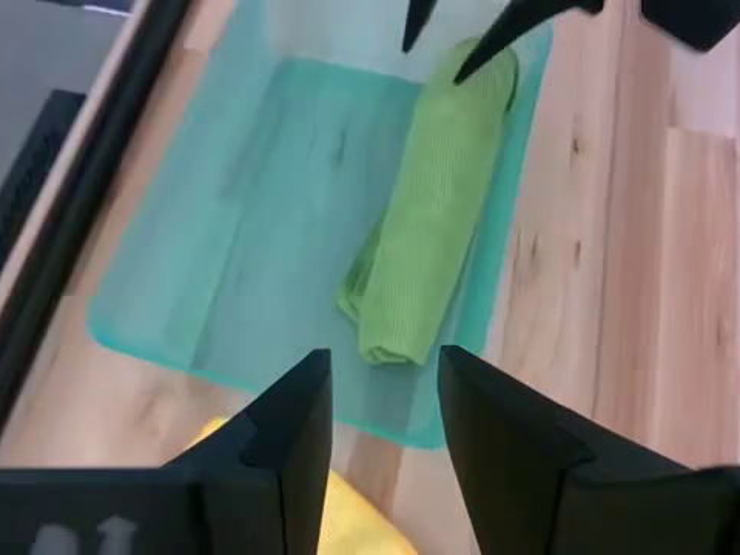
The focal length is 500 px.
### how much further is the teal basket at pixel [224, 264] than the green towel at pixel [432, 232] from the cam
Roughly 41 mm.

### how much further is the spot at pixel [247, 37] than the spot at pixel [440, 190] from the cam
Roughly 89 mm.

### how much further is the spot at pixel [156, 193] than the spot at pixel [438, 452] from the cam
Roughly 45 mm.

